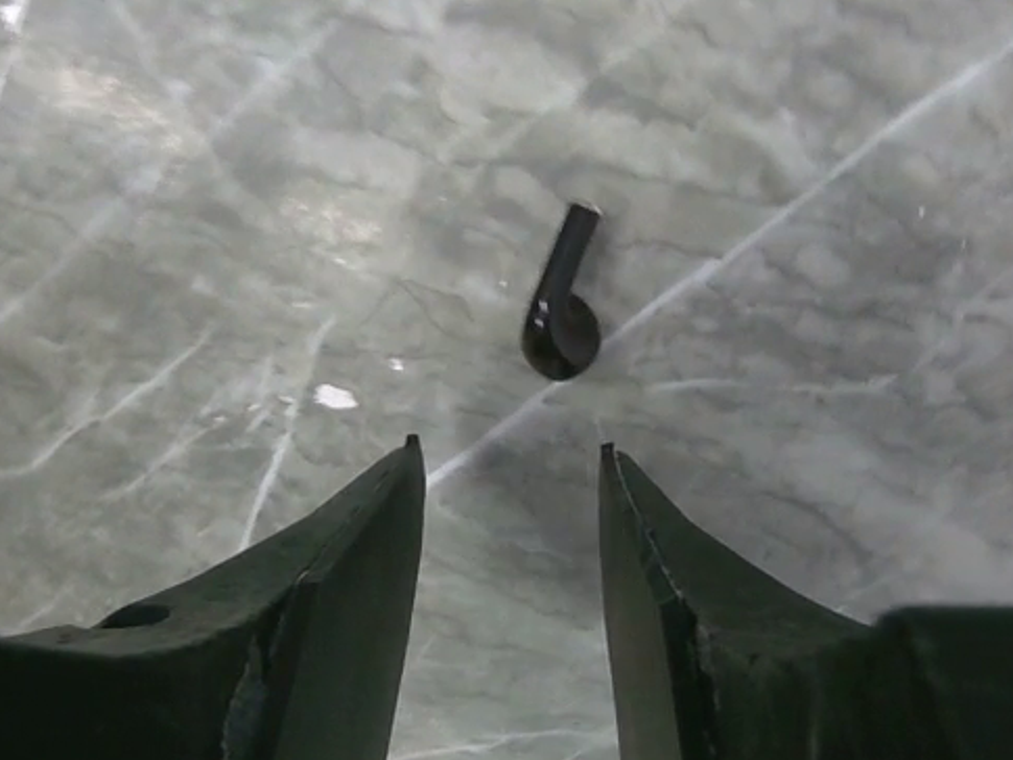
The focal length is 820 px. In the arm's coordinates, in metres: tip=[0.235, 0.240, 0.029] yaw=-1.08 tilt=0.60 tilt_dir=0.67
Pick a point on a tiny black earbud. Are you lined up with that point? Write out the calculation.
Tiny black earbud: pixel (560, 330)
Spot straight below the gripper: (523, 434)
Gap right in the image ≈ 0.008 m
Gap up in the image ≈ 0.023 m
Image right, in the arm's axes = (cos(yaw), sin(yaw)) = (cos(-1.08), sin(-1.08)) = (0.471, -0.882)
Image up, in the arm's axes = (-sin(yaw), cos(yaw)) = (0.882, 0.471)
Move = gap right · image right + gap up · image up = 0.008 · (0.471, -0.882) + 0.023 · (0.882, 0.471) = (0.024, 0.004) m
Target = tip + move = (0.235, 0.240) + (0.024, 0.004) = (0.259, 0.244) m
Distance to move = √(0.024² + 0.004²) = 0.024 m
Lined up (within 0.02 m)? 0.024 ≥ 0.02, so no
